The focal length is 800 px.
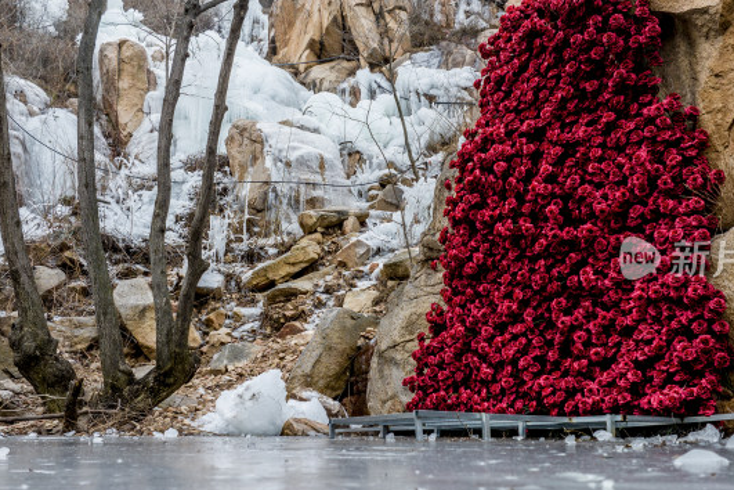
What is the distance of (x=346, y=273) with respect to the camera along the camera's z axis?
9.31 metres

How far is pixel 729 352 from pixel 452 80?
11.8 meters

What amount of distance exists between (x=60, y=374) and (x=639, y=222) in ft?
13.0

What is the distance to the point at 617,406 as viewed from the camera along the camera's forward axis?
3946mm

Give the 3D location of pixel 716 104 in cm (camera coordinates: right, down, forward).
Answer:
(183, -73, 417)

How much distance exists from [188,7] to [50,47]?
12763 mm

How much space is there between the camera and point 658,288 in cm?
392

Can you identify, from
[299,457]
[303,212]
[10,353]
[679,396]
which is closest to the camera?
[299,457]

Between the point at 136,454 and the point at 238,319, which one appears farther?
the point at 238,319

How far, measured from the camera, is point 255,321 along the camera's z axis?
8.76m

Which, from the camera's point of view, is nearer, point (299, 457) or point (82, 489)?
point (82, 489)

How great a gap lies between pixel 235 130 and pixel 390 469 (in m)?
11.1

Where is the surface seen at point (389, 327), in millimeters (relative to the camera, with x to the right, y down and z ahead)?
(152, 564, 5443)

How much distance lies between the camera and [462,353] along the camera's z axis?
480cm

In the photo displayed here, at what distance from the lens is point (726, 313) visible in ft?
12.6

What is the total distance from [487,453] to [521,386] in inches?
65.0

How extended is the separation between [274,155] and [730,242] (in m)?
8.91

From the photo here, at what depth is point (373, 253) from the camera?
976 cm

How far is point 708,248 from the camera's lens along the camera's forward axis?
3.98m

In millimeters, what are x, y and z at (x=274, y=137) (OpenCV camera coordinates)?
(-1439, -1664, 12408)

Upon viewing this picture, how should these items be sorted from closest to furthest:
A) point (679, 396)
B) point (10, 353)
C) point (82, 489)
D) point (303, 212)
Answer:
point (82, 489)
point (679, 396)
point (10, 353)
point (303, 212)

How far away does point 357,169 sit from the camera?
1286 cm

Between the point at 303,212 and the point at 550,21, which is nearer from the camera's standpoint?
the point at 550,21
